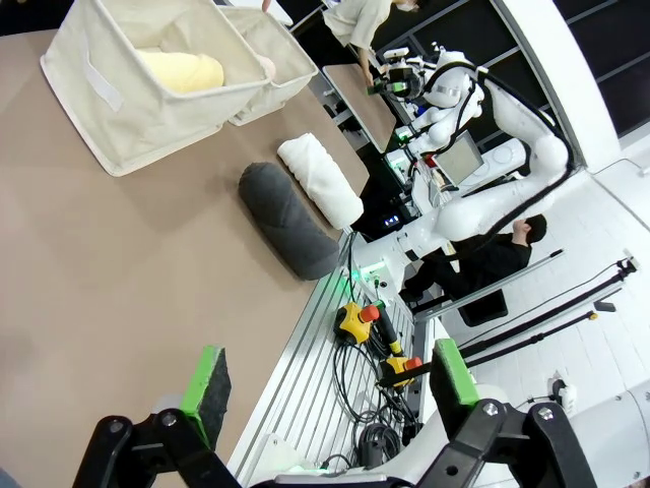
What's the straight distance from the pale yellow towel located at 183,72 over to pixel 588,124? [centimetres] -> 457.3 cm
Camera distance of the pale yellow towel located at 183,72? [centimetres] -> 46.2 cm
What distance is pixel 309,39 from the camera at? [centimetres] -> 350.6 cm
Is pixel 588,124 farther from the camera than pixel 216,355, or is it the other way around? -> Pixel 588,124
From the viewpoint of this shot, is pixel 452,211 under 160 cm away? -> Yes
Which is further off, pixel 592,384 or pixel 323,300? -> Pixel 592,384
What's the distance from my viewpoint to pixel 461,379? [centimetres] -> 11.5 cm
Determine the distance from pixel 216,355 to pixel 323,300. [centimetres] -> 78.5 cm
